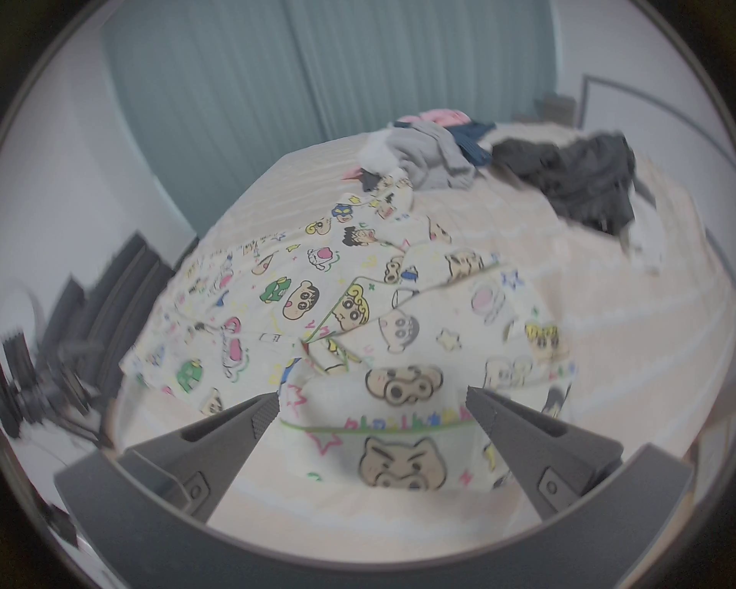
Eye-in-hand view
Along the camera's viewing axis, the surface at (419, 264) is 21cm out.
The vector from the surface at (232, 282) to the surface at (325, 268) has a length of 19cm.
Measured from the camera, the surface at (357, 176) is 45cm away.
